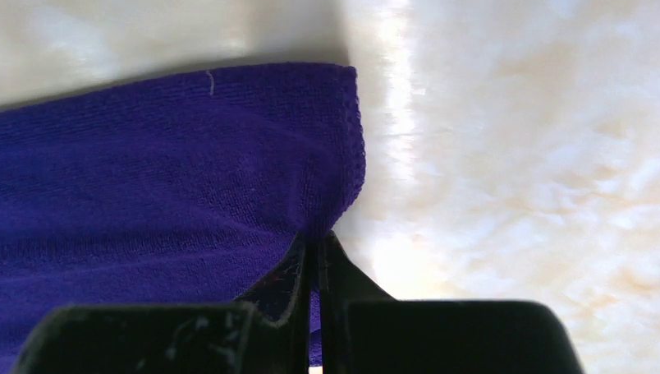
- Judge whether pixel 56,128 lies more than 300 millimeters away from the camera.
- no
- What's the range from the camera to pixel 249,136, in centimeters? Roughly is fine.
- about 13 centimeters
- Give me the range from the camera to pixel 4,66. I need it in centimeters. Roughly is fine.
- about 11 centimeters
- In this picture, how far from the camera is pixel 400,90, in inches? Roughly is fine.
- about 5 inches
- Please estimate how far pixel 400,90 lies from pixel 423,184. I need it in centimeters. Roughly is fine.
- about 4 centimeters
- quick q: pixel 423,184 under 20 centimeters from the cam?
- yes
